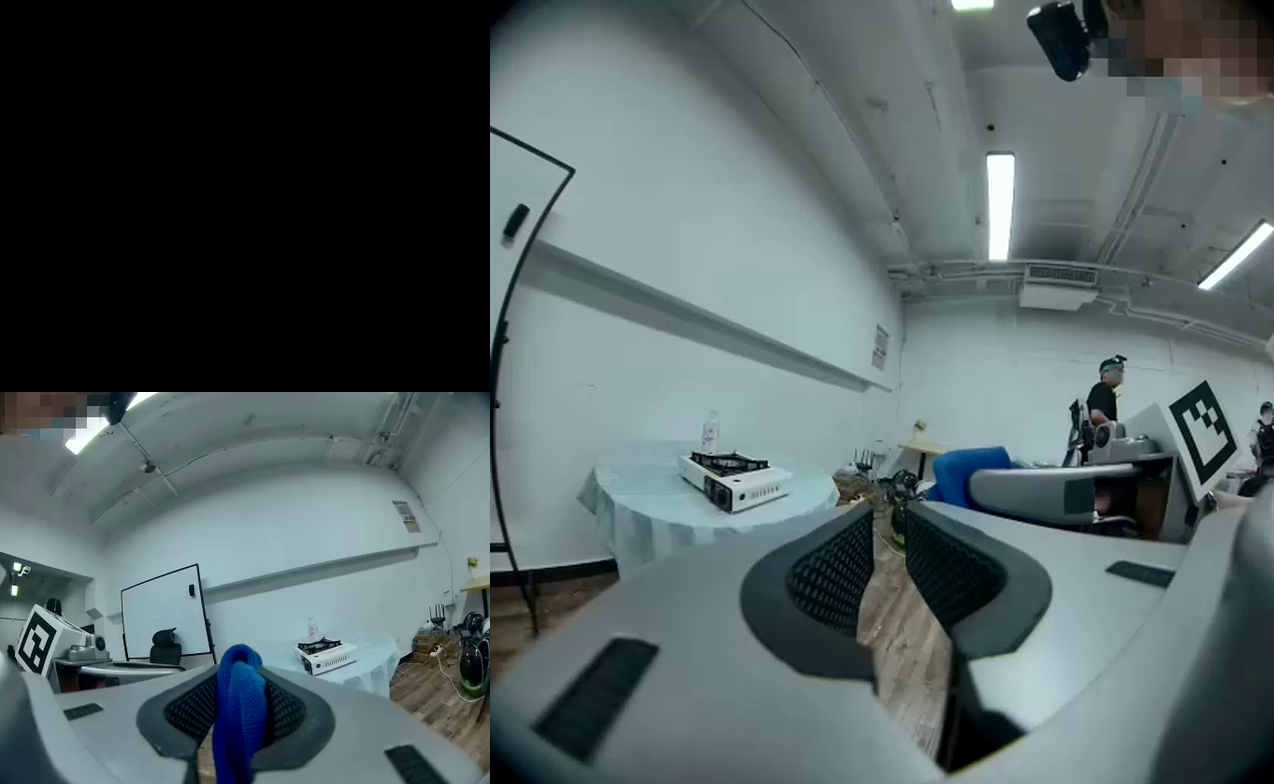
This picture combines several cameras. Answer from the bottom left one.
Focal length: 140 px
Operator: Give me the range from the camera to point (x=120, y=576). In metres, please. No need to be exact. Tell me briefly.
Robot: Seen from the camera, point (x=120, y=576) lies at a depth of 1.69 metres.
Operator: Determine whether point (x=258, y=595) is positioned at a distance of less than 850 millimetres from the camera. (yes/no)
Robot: no
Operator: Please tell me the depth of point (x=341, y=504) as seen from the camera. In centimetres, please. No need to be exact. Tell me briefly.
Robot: In this image, the depth of point (x=341, y=504) is roughly 146 centimetres.
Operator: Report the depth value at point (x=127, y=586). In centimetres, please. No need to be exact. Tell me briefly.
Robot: Seen from the camera, point (x=127, y=586) lies at a depth of 163 centimetres.
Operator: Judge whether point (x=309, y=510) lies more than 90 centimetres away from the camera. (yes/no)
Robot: yes
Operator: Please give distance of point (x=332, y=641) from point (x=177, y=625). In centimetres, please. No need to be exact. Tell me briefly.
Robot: The 3D distance between point (x=332, y=641) and point (x=177, y=625) comes to 130 centimetres.
